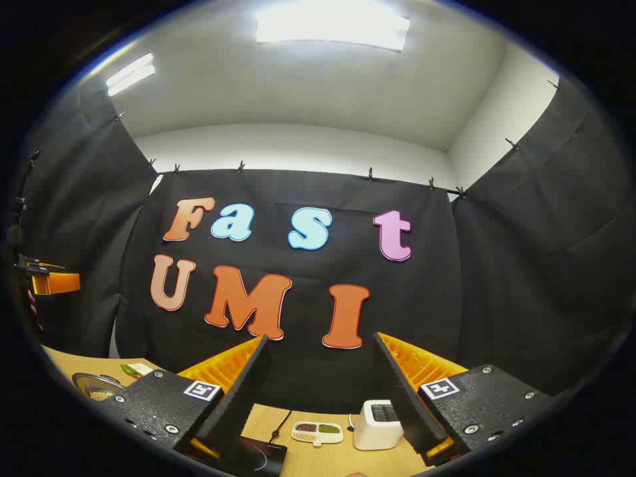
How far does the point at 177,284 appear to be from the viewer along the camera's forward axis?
72.5cm

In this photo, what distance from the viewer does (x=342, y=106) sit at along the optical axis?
1.70 m

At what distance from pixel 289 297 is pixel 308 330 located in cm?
15.0

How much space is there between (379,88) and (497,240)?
1749 millimetres

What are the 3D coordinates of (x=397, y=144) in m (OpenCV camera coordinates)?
(0.828, -1.133, 1.927)

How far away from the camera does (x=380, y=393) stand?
0.58 meters

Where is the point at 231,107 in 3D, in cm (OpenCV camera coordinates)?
(-91.7, -157.6, 170.4)

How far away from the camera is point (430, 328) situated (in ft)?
2.19

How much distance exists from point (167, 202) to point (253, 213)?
0.55 meters

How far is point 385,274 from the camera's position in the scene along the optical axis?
2.460 ft

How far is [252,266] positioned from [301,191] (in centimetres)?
42.4

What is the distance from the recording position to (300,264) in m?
0.75

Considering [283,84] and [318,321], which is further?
[283,84]

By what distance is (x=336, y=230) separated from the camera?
0.82m

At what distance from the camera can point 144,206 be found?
0.90 meters

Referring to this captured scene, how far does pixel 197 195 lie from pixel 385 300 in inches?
40.00

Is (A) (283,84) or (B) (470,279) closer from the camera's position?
(B) (470,279)

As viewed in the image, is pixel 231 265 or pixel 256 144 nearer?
pixel 231 265

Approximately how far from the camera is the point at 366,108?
5.521 feet

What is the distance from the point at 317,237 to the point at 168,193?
89.9 cm

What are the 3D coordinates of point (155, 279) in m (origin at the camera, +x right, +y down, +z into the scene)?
(-0.734, 0.206, 0.733)
